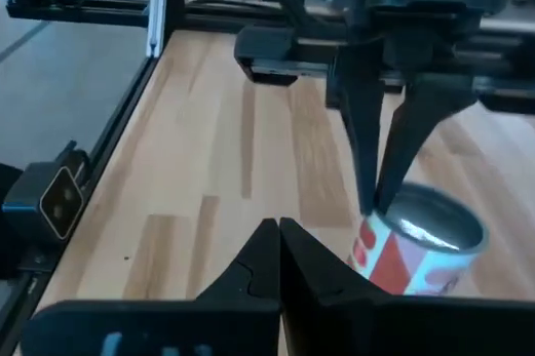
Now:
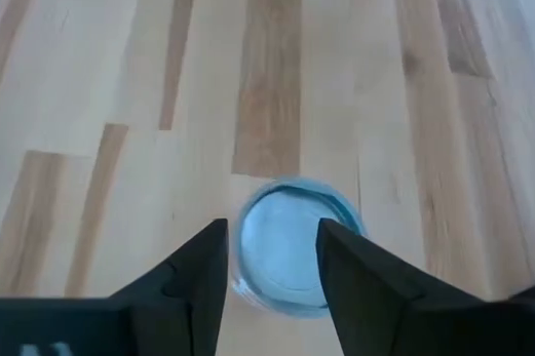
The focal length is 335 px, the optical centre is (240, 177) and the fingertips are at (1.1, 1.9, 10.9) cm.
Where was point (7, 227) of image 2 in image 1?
[137, 264]
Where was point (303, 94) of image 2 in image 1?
[344, 174]
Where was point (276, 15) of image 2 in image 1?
[314, 127]
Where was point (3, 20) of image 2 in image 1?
[130, 135]
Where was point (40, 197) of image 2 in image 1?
[160, 244]
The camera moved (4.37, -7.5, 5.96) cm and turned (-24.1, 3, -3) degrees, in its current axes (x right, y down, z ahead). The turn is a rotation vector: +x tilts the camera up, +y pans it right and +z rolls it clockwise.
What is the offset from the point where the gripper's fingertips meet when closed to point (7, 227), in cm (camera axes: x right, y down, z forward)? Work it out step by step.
In image 1: (137, 264)
Lens distortion: small
Without the rotation = (137, 264) rotated by (24.1, -3, 3) degrees = (118, 115)
Shift in y = 115 − 227 = -112 px
Pixels from centre = 115 − 177 = -62 px
Depth = (focal length × move down − pixels from centre × move ahead) / shift = (335 × (-7.5) − (-62) × 5.96) / (-112) = (-2512.5 − (-369.52)) / (-112) = -2142.98 / (-112) = 19.1 cm
Right of the camera ≈ -13.5 cm
Down from the camera ≈ 2.9 cm
From the fingertips = (right, down, depth) − fingertips = (-13.5, 2.9, 19.1) − (1.1, 1.9, 10.9) = (-14.6, 1.0, 8.2) cm
If I closed now, would that point be between the fingertips? no
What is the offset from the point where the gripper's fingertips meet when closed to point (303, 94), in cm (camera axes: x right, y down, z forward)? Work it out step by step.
In image 1: (344, 174)
Lens distortion: small
Without the rotation = (344, 174) rotated by (24.1, -3, 3) degrees = (338, 31)
Shift in y = 31 − 94 = -63 px
Pixels from centre = 31 − 177 = -146 px
Depth = (focal length × move down − pixels from centre × move ahead) / shift = (335 × (-7.5) − (-146) × 5.96) / (-63) = (-2512.5 − (-870.16)) / (-63) = -1642.34 / (-63) = 26.1 cm
Right of the camera = (x − centre x) × depth / focal length = (303 − 240) × 26.1 / 335 = 4.9 cm
Down from the camera = (y − centre y) × depth / focal length = (94 − 177) × 26.1 / 335 = -6.5 cm
From the fingertips = (right, down, depth) − fingertips = (4.9, -6.5, 26.1) − (1.1, 1.9, 10.9) = (3.8, -8.4, 15.2) cm
If I closed now, would that point be between the fingertips? no
